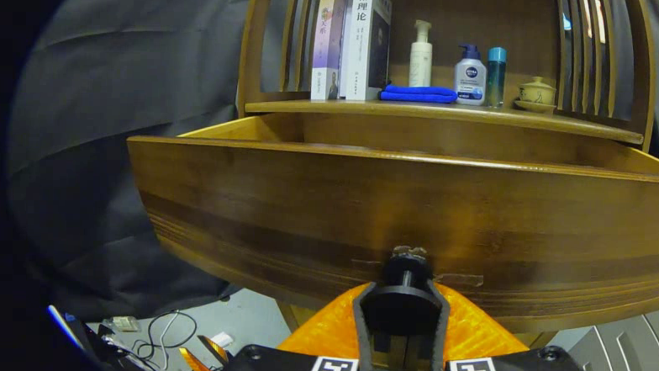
the drawer at column 436, row 218 depth (cm): 13
true distance the drawer at column 436, row 218 to the spot at column 419, row 38 (cm): 49
line length the spot at column 516, row 21 to the spot at column 601, row 123 (cm): 37
est. distance the spot at column 303, row 36 to the spot at column 608, row 14 (cm): 54
the spot at column 601, row 123 camera range (cm): 24
the spot at column 303, row 36 depth (cm): 45
